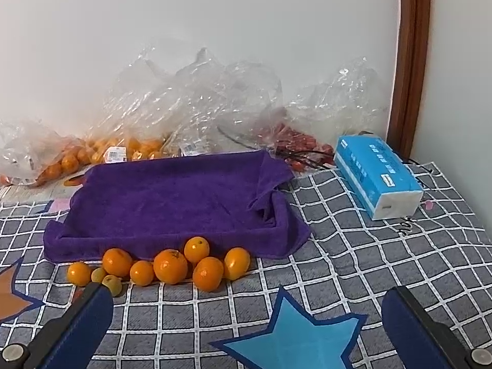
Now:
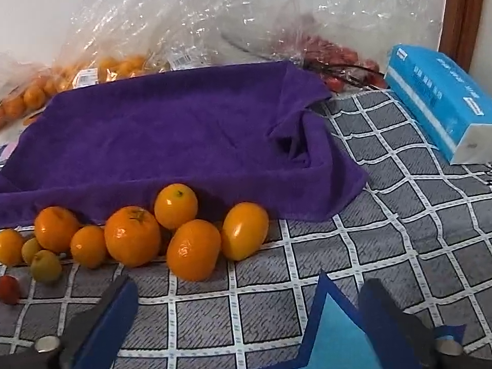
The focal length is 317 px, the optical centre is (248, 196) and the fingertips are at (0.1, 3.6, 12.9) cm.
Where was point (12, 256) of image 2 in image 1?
[83, 279]
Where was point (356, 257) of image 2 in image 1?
[300, 277]
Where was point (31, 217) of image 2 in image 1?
[94, 255]
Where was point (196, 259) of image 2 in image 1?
[209, 279]
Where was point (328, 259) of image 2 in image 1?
[284, 279]
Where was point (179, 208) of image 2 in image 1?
[199, 250]
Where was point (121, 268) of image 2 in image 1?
[162, 286]
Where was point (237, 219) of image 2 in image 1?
[232, 257]
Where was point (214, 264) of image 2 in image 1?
[219, 282]
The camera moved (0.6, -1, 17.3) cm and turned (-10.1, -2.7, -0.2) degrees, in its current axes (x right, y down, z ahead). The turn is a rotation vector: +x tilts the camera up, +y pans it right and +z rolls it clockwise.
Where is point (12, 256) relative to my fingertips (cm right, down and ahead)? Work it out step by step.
Same point in image 1: (83, 279)
Lens distortion: too large to triangulate
Estimated depth ≈ 21.5 cm
Right of the camera ≈ -20.5 cm
Down from the camera ≈ 5.2 cm
From the fingertips = (right, down, depth) − fingertips = (-20.5, 5.2, 21.5) − (0.1, 3.6, 12.9) = (-20.6, 1.6, 8.6) cm
Between the fingers? no
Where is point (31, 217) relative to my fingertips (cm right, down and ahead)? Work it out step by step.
Same point in image 1: (94, 255)
Lens distortion: too large to triangulate
Estimated depth ≈ 24.8 cm
Right of the camera ≈ -20.5 cm
Down from the camera ≈ 2.0 cm
From the fingertips = (right, down, depth) − fingertips = (-20.5, 2.0, 24.8) − (0.1, 3.6, 12.9) = (-20.6, -1.6, 11.9) cm
Between the fingers? no
